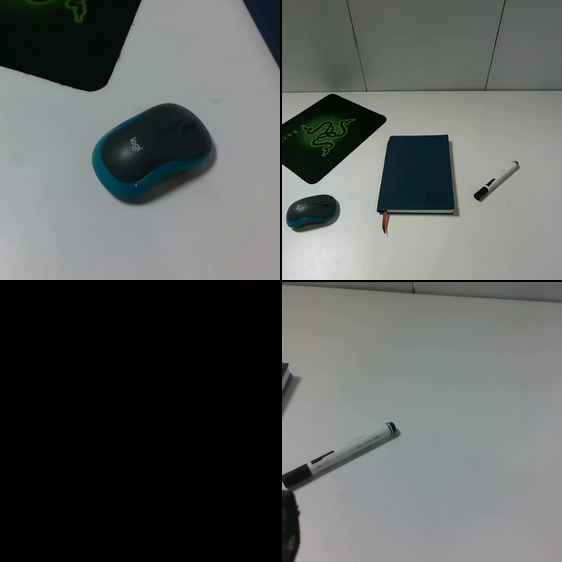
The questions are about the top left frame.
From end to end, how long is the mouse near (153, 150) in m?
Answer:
0.093
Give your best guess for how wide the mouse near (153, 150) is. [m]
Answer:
0.054
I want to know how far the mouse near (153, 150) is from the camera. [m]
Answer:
0.337
